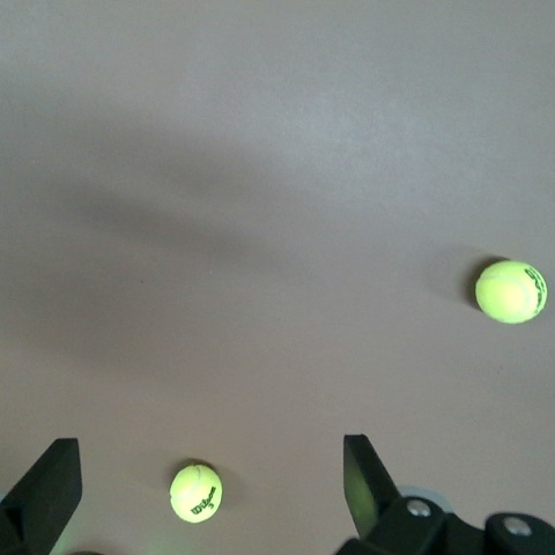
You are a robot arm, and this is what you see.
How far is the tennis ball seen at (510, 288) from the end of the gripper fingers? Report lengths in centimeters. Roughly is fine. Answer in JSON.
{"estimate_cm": 41}

